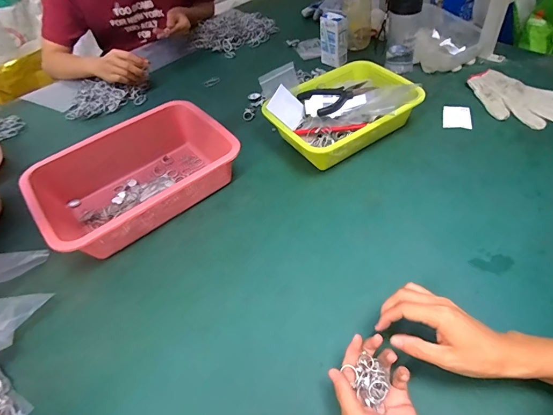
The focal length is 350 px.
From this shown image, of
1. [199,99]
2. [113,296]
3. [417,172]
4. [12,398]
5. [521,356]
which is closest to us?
[521,356]

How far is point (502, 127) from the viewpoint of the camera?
642 millimetres

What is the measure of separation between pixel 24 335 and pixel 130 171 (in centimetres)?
32.3

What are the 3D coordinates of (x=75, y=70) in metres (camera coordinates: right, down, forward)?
(-0.491, -0.338, 0.925)

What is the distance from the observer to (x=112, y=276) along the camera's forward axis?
55.9 cm

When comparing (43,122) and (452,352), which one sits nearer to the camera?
(452,352)

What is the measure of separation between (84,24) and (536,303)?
1240mm

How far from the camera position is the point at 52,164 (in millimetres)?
625

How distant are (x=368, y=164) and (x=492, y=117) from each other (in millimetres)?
288

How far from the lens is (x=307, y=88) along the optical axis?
2.300 feet

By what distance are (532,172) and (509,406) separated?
1.233ft

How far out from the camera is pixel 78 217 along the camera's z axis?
626 millimetres

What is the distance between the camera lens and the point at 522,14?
1.493m

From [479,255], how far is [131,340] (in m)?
0.496

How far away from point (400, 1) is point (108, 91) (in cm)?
69.6

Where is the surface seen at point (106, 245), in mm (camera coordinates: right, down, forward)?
(-252, 57, 557)

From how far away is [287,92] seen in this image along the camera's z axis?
0.672m

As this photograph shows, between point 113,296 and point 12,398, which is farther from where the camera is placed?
point 113,296

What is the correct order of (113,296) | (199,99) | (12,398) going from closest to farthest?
(12,398)
(113,296)
(199,99)

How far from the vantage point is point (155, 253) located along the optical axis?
58.6 cm

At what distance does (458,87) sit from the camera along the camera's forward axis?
73.8 cm

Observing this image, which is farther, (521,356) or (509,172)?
(509,172)

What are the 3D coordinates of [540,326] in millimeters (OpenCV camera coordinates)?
(329, 148, 406)
